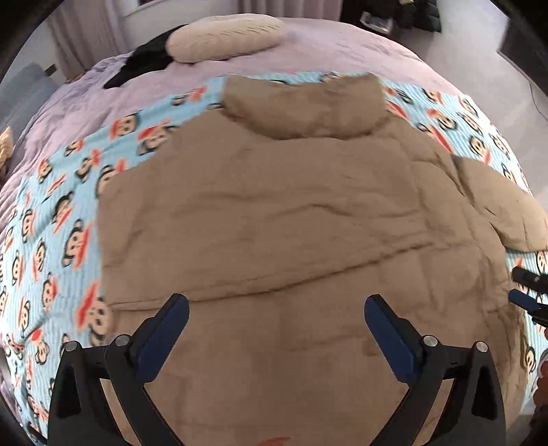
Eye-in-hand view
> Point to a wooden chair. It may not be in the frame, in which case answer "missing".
missing
> Give me the depth of the surface at 421,225.
19.7 cm.
> How far is the surface at 136,169 from me, looking through this camera?
20.7 cm.
> Give the pixel coordinates of the large tan padded jacket. It may not be in the frame, in which case answer "missing".
291,206
